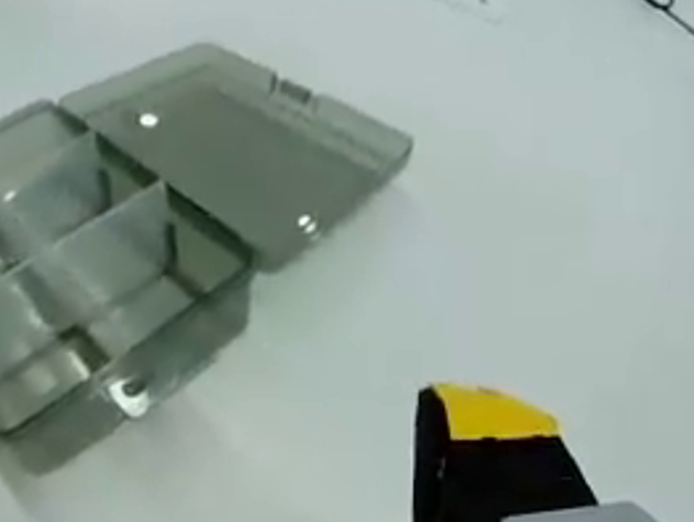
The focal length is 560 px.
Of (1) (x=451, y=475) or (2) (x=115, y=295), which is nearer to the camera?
(1) (x=451, y=475)

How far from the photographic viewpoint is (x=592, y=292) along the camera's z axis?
27.4 centimetres

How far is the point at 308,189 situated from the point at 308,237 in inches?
1.39

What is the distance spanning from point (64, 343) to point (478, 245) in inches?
8.03

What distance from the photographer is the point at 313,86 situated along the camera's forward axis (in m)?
0.369

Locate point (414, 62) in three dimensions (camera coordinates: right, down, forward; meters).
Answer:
(0.056, -0.145, 0.405)

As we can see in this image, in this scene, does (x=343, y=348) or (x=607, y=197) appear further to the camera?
(x=607, y=197)

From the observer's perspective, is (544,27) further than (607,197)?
Yes

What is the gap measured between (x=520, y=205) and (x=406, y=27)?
0.212m

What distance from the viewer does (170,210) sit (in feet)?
0.759

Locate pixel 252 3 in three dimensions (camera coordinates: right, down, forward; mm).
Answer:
(-76, -224, 450)

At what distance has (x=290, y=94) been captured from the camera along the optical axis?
310 mm

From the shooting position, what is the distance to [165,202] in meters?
0.226

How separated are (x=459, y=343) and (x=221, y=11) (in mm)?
347

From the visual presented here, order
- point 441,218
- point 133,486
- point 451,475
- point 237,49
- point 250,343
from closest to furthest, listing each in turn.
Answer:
point 451,475, point 133,486, point 250,343, point 441,218, point 237,49

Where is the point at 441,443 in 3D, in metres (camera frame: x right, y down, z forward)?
(0.027, 0.047, 0.140)

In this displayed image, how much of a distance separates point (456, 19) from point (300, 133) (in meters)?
0.253

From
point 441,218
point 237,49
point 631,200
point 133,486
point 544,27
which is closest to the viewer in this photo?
point 133,486

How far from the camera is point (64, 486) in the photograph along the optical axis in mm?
180

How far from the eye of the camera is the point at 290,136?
29.3 cm

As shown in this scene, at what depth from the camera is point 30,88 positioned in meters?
0.336

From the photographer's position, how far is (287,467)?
203 millimetres

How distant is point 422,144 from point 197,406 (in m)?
0.206
